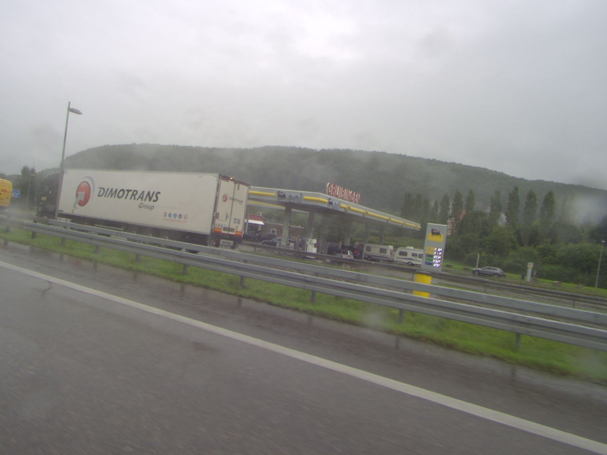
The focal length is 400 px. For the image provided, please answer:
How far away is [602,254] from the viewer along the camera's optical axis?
80.2 m

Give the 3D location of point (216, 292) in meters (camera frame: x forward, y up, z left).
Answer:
(9.42, -1.50, 2.08)

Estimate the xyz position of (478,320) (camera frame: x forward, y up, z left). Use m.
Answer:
(7.27, -1.59, -3.07)

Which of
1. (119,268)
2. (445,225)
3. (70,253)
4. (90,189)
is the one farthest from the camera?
(445,225)

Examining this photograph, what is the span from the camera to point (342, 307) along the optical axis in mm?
8723

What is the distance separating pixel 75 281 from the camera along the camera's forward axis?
7818 millimetres

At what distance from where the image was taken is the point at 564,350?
8.48 meters

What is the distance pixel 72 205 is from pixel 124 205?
16.9 feet

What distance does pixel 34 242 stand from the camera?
44.4 feet

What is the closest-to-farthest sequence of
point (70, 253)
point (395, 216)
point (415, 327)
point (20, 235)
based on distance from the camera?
point (415, 327) → point (70, 253) → point (20, 235) → point (395, 216)

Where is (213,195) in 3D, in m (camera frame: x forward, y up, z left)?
(19.31, 1.52, 4.42)

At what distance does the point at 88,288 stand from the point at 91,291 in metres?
0.25

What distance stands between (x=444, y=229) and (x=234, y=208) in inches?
1182

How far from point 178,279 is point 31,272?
10.6 feet

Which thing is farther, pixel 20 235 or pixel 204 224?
pixel 204 224

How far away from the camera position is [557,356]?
6.93 meters

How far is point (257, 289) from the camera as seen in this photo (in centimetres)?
1002

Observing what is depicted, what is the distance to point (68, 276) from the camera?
27.2 feet

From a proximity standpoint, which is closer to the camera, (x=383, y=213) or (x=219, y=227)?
(x=219, y=227)

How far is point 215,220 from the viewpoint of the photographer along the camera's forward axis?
19.0 m

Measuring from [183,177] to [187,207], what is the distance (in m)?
1.57

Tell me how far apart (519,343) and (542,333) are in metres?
0.57

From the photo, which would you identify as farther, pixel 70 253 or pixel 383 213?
pixel 383 213
